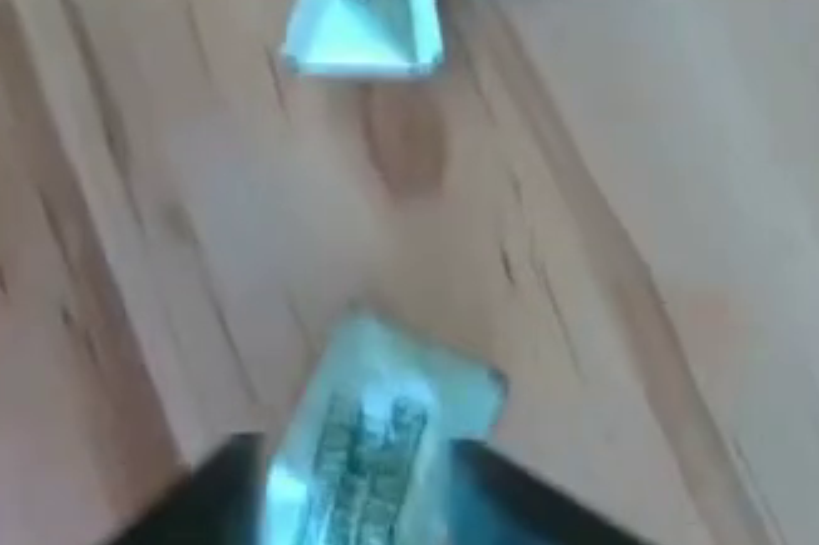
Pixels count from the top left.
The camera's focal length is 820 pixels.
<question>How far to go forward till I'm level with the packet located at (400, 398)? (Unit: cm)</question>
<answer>3.2 cm.</answer>
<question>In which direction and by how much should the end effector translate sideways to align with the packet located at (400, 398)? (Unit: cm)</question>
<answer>Right by 0.8 cm.</answer>
